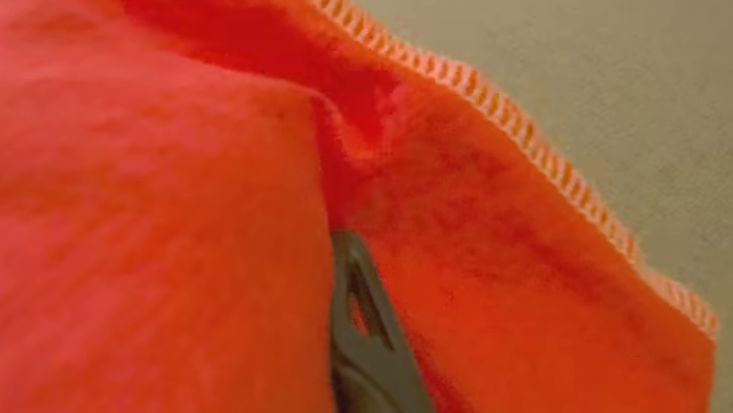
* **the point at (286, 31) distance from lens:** 12cm
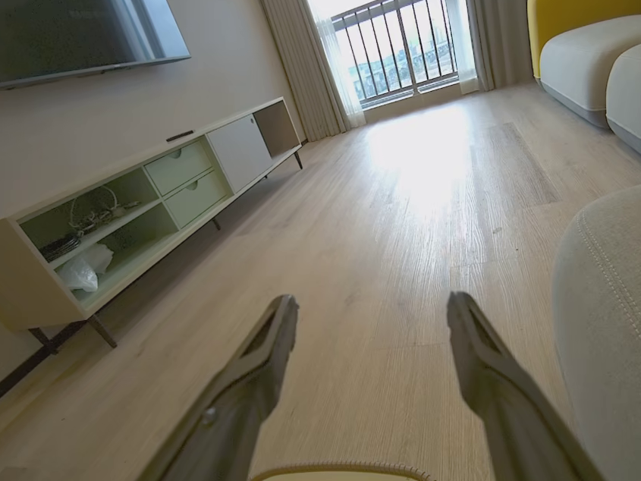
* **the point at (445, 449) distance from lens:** 58cm
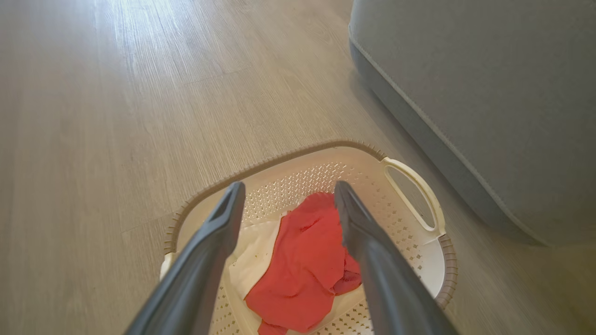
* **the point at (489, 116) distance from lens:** 30cm
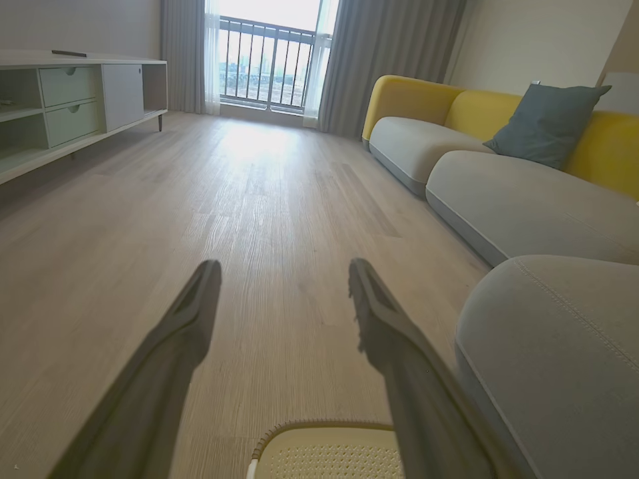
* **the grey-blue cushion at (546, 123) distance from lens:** 166cm
